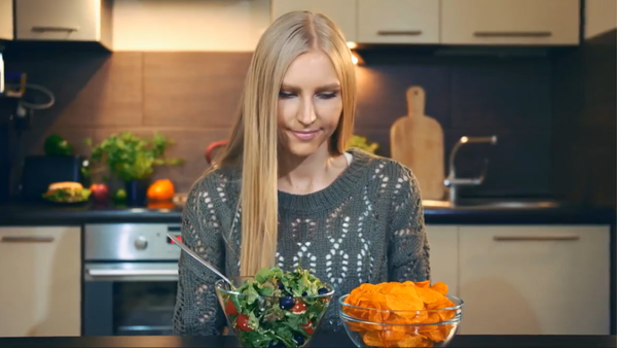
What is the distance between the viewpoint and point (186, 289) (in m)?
1.32

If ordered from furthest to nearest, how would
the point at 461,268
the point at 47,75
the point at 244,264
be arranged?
the point at 47,75 → the point at 461,268 → the point at 244,264

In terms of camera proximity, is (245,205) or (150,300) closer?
(245,205)

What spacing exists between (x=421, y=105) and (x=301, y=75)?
1.65 metres

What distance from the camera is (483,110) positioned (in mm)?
3012

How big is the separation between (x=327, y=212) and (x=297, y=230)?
70 mm

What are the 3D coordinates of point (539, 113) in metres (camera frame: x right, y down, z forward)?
(0.96, -0.25, 3.02)

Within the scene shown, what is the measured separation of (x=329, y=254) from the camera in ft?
4.68

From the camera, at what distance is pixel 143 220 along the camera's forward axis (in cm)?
241

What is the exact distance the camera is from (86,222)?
241 cm

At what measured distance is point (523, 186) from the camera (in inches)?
119

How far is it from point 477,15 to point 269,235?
66.5 inches

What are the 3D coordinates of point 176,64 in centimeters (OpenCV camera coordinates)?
(-54, -45, 295)

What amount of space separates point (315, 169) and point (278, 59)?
0.33m

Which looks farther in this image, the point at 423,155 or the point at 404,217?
the point at 423,155

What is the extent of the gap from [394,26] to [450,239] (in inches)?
31.9

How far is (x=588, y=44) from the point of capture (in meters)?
2.65

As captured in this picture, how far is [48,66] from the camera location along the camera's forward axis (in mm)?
2922

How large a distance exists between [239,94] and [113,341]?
6.73ft

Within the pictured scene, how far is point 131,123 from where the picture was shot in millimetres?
2955

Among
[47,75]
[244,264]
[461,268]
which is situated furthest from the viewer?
[47,75]

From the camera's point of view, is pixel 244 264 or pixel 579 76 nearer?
pixel 244 264

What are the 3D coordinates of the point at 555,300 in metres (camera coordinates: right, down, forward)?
(0.85, 0.43, 2.49)
